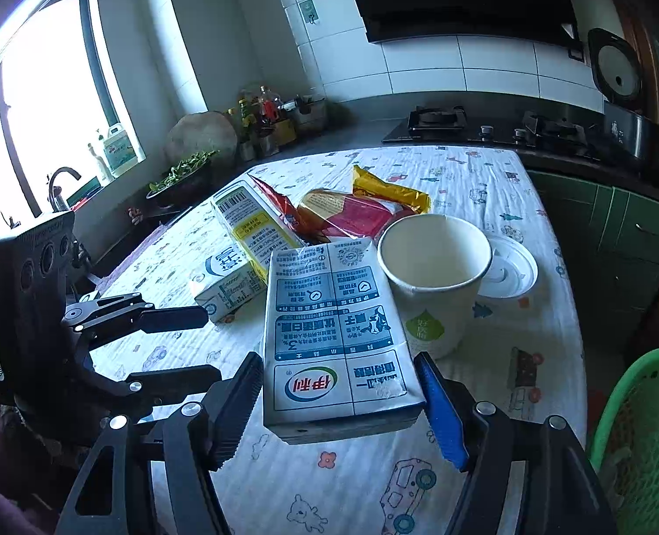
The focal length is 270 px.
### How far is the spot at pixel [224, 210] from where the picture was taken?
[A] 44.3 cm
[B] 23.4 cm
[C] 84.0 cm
B

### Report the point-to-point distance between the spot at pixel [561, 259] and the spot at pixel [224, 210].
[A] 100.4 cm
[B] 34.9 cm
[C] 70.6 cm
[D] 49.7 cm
B

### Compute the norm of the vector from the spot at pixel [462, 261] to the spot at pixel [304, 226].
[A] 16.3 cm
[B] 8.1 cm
A

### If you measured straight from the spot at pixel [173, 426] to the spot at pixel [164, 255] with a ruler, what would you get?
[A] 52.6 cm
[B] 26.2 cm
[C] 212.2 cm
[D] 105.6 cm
A

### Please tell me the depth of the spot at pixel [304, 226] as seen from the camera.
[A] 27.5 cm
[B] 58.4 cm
A

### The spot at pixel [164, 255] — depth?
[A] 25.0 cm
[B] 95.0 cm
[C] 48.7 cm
C

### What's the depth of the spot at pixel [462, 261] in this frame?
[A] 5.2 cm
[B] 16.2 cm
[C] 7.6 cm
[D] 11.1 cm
B

